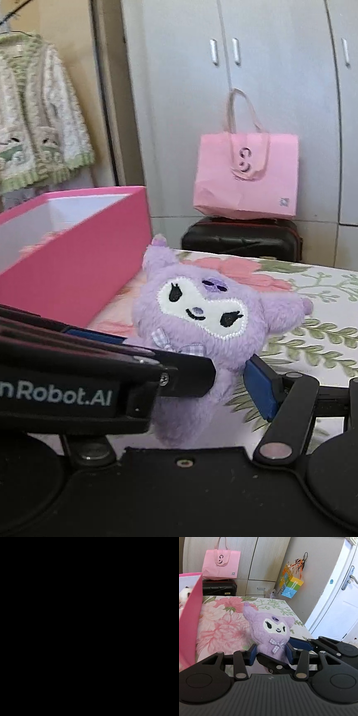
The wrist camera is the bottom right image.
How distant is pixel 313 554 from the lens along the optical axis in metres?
0.597

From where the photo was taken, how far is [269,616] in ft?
0.573

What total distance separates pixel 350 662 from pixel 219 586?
87.4cm

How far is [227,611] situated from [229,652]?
15.9cm

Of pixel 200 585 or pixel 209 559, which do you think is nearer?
pixel 200 585

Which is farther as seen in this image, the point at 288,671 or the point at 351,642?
the point at 351,642

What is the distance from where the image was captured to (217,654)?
88 millimetres

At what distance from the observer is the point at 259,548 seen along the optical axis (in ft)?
2.520

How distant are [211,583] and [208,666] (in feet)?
2.787

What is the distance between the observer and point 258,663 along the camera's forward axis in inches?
8.83

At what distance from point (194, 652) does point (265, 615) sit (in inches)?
6.99

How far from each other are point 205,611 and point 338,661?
355 millimetres

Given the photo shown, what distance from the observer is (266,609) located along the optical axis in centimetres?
39.5

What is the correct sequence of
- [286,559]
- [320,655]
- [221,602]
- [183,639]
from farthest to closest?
[286,559], [221,602], [183,639], [320,655]

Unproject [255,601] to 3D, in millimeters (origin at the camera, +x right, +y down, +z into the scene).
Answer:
(-55, -103, 415)

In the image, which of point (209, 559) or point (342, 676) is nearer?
point (342, 676)

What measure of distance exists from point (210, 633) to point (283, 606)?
32.4 cm

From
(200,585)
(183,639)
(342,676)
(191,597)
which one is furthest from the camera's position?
(200,585)

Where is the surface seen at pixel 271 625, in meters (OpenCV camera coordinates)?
(0.006, -0.001, 0.165)

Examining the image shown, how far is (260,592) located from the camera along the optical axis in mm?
1160

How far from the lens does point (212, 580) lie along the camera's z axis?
727 millimetres

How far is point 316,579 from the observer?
613 mm

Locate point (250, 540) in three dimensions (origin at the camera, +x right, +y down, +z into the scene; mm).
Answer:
(-166, -777, 675)
